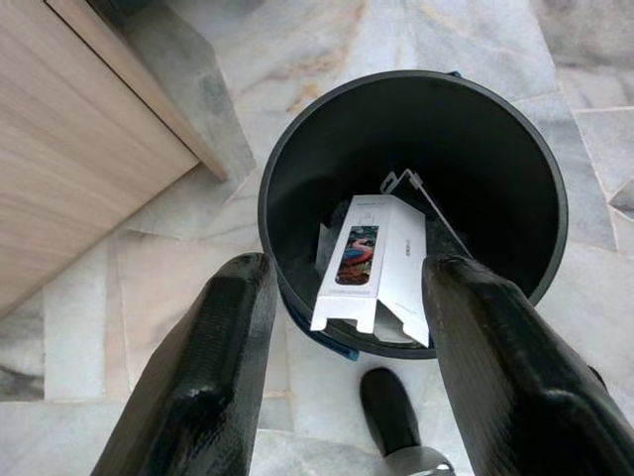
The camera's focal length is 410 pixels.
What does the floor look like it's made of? The floor looks like it's made of marble or similar stone tiles.
camera to point (58,202) distance pls
Answer in cm. Reply in plain English. Somewhere near 52.9cm.
Distance of point (397,390) from the lens in cm? Reply in plain English. Somewhere near 60.1cm.
Range to point (539,144) in cm? Reply in plain English. Point (539,144) sits about 38.5cm away.
I'd like the distance from the camera to the white carton seen at (371,259). Answer in cm. Reply in plain English. The depth is 44.4cm.
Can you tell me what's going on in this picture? The camera looks down past two dark gripper fingers into a round black bin standing on a pale stone-tiled floor. Inside the bin is an opened white box with a colorful picture on it, along with some darker items. A light wood-look panel is visible at the upper left.
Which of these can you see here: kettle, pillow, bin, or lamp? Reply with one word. Bin
